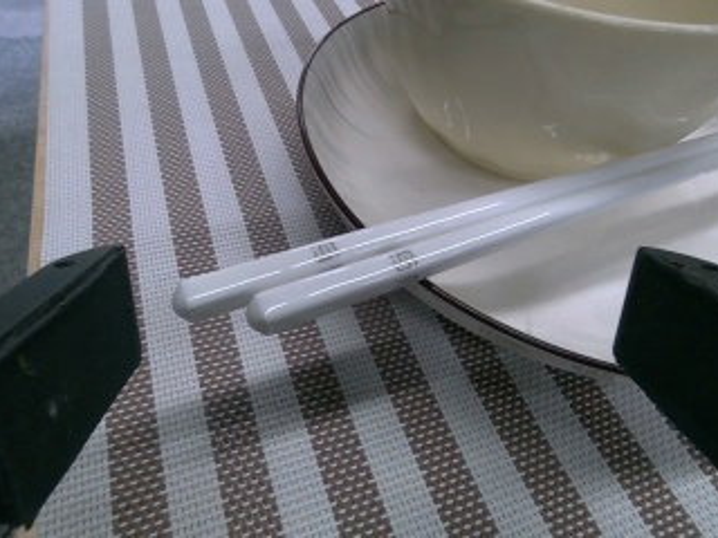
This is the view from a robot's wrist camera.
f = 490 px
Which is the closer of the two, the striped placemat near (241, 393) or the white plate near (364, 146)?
the striped placemat
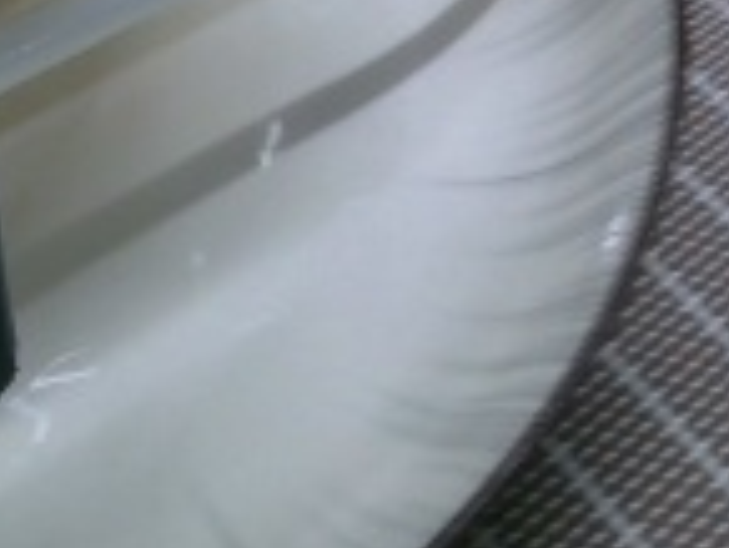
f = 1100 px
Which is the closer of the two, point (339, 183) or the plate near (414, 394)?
the plate near (414, 394)
